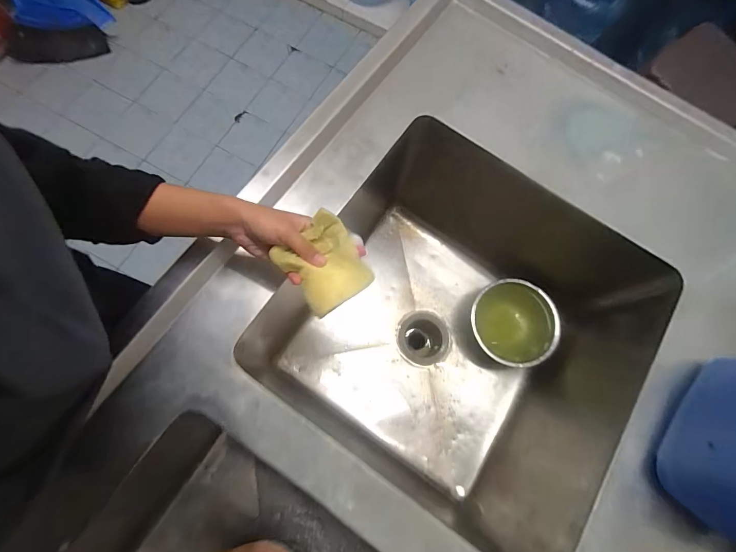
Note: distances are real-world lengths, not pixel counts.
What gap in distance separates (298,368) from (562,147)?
603 mm

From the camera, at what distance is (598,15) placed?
1.304 meters

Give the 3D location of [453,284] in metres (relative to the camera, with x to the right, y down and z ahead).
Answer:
(0.189, 0.020, 0.787)

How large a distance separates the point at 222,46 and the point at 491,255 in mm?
1477

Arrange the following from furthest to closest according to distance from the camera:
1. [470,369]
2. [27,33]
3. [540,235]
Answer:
1. [27,33]
2. [470,369]
3. [540,235]

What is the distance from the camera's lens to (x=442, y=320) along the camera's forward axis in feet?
2.520

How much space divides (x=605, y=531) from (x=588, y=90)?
0.617 metres

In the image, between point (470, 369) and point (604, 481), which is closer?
point (604, 481)

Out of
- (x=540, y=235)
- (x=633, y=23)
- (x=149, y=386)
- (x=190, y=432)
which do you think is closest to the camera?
(x=149, y=386)

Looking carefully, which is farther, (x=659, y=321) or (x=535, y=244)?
(x=535, y=244)

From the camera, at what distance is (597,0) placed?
1283mm

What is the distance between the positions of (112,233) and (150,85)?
145.5 centimetres

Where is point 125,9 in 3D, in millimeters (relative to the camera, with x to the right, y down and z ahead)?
(-1062, -1167, 1553)

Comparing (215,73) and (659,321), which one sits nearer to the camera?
(659,321)

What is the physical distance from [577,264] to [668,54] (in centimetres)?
90.1

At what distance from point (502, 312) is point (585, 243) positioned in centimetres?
20.3

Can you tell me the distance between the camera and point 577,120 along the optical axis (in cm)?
56.1

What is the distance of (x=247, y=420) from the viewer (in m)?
0.410

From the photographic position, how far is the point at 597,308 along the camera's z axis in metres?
0.650

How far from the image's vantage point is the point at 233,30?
5.030ft

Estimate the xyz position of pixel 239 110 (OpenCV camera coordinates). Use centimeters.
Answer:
(-53.8, -69.0, 148.6)

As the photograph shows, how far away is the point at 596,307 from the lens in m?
0.652

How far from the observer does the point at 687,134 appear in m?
0.550
